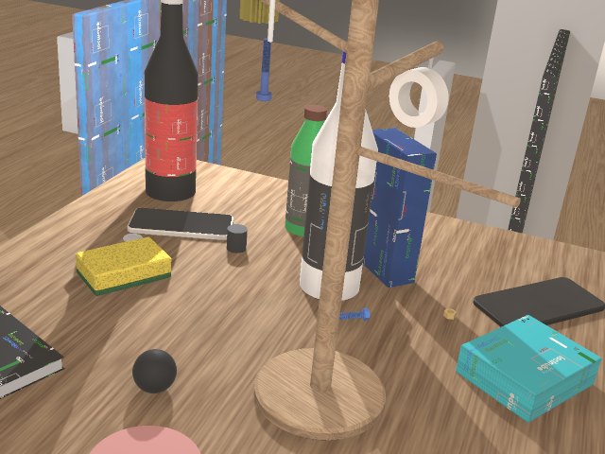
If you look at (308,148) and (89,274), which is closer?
(89,274)

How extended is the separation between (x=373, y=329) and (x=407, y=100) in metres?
0.290

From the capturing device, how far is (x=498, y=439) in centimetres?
73.8

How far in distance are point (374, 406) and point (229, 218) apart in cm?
43.5

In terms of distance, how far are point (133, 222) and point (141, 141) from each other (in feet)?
4.382

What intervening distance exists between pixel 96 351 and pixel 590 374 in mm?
520

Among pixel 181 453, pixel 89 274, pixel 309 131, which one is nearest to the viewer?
pixel 181 453

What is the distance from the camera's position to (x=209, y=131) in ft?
9.158

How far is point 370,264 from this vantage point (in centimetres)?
100.6

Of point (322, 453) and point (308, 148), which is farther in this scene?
point (308, 148)

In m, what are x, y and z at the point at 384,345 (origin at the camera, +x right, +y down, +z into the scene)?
(0.092, 0.133, 0.861)

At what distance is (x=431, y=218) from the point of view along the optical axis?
1.169 m

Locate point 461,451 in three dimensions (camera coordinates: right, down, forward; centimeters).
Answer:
(14.9, 21.0, 71.8)

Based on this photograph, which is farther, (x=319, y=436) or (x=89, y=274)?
(x=89, y=274)

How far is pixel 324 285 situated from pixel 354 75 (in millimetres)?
198

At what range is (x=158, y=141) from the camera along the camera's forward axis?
1.106 meters

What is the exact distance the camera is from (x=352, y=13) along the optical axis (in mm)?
599

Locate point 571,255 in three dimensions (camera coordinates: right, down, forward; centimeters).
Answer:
(38.4, 4.1, 109.8)

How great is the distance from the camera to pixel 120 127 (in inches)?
87.12

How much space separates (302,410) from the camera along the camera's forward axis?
729mm

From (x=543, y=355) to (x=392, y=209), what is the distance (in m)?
0.249

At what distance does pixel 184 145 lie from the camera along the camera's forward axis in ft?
3.661

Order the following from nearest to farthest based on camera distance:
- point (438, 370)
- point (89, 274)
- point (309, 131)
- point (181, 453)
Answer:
point (181, 453) → point (438, 370) → point (89, 274) → point (309, 131)
